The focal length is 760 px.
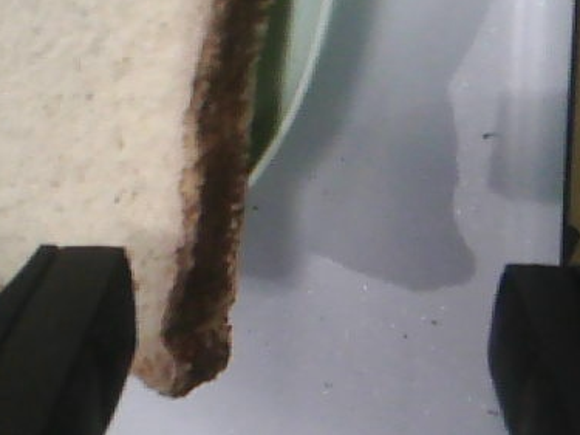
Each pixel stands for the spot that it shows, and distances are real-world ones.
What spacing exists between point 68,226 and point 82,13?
4.3 cm

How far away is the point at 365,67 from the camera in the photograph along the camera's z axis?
5.87 inches

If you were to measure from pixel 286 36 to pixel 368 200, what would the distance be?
3.9cm

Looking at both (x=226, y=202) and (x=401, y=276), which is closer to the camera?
(x=226, y=202)

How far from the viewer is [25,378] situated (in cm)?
8.3

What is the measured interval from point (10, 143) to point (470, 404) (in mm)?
113

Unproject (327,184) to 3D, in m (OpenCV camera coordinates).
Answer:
(0.008, -0.007, 0.166)

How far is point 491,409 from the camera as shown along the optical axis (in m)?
0.16

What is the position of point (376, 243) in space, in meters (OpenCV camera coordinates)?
(0.019, 0.006, 0.165)

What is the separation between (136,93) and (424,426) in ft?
0.32

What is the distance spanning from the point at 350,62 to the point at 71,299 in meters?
0.08

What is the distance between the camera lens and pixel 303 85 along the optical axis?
0.13 meters

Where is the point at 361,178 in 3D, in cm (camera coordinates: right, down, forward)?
(1.5, -0.8, 16.0)

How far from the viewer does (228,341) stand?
15.2 centimetres

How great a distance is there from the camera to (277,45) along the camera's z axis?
5.81 inches

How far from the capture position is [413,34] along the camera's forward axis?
5.53 inches

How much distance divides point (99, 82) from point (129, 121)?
0.036 ft

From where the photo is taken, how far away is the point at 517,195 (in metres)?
0.14

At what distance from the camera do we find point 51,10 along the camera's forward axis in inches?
5.92

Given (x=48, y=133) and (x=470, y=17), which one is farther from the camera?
(x=48, y=133)

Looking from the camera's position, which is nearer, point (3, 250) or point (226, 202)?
point (226, 202)
